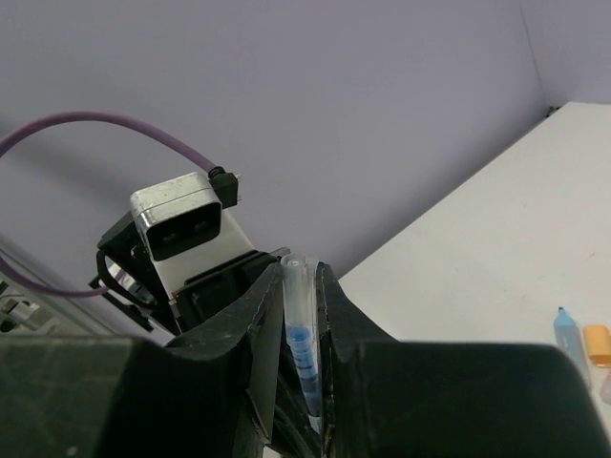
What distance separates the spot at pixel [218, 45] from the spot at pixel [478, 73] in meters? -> Close to 0.516m.
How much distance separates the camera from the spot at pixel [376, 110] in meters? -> Roughly 0.708m from the viewpoint.
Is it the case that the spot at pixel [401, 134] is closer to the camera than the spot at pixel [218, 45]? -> no
